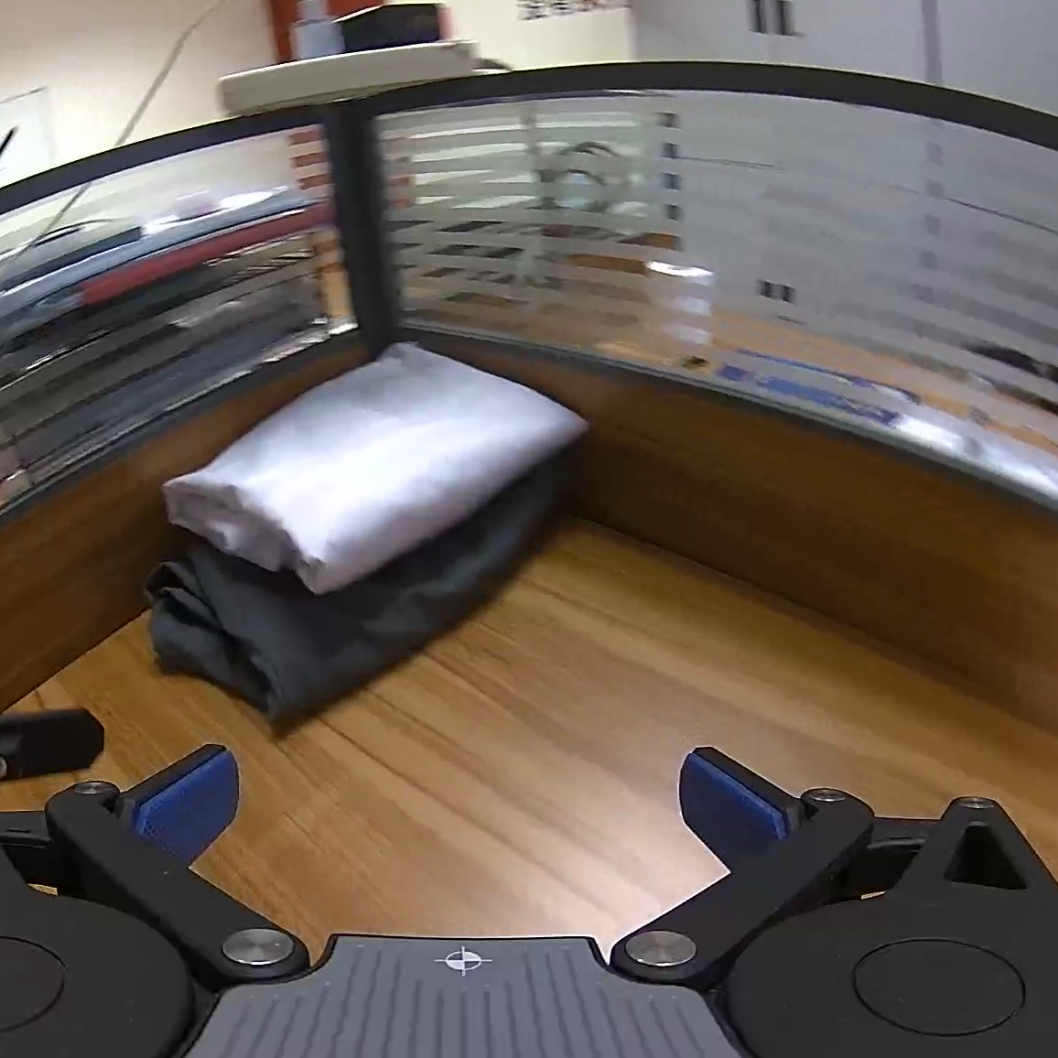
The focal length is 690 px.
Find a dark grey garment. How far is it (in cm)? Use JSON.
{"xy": [243, 627], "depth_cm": 41.0}
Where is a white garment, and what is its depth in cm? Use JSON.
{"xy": [381, 458], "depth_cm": 43.2}
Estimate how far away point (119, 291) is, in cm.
42.0
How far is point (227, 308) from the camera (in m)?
0.496
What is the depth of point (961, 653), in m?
0.360
